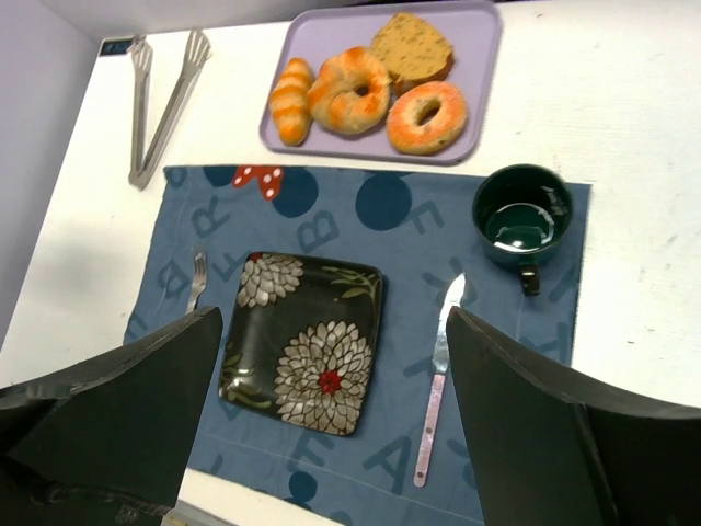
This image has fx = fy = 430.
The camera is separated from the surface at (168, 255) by 63.1 cm.
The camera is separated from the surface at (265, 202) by 59.3 cm.
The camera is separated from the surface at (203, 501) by 53.1 cm.
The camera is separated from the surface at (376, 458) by 46.7 cm.
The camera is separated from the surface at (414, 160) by 52.2 cm.
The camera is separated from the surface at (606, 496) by 6.4 cm.
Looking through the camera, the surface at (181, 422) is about 11.6 cm away.
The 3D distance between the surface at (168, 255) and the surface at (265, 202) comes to 17.3 cm.
